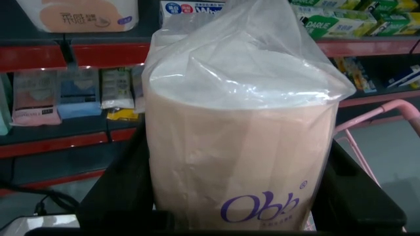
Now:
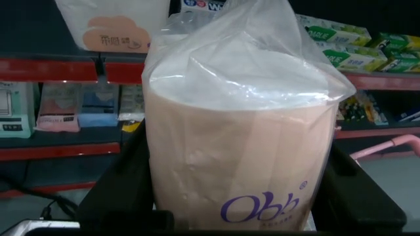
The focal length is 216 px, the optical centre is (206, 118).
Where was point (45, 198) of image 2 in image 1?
[37, 194]
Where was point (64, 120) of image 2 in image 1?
[43, 113]
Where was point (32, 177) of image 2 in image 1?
[20, 175]
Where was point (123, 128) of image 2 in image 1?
[108, 117]
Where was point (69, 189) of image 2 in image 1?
[62, 182]
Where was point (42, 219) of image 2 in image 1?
[36, 215]
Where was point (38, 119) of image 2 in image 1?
[13, 114]
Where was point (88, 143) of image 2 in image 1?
[72, 134]
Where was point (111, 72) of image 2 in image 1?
[81, 56]
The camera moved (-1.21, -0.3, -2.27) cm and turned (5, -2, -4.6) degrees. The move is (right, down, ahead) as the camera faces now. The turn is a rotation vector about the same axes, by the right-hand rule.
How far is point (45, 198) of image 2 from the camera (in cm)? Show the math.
In image 1: (37, 194)
Lens distortion: small
Without the rotation = (37, 194) rotated by (-5, 2, 4.6) degrees = (37, 200)
Disparity in x = 37 - 45 = -8 px, too small to triangulate
Depth ~ 95.8 cm
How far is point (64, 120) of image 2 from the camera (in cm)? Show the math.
In image 1: (43, 113)
Lens distortion: small
Without the rotation = (43, 113) rotated by (-5, 2, 4.6) degrees = (55, 119)
Disparity in x = 55 - 64 = -9 px, too small to triangulate
Depth ~ 68.0 cm
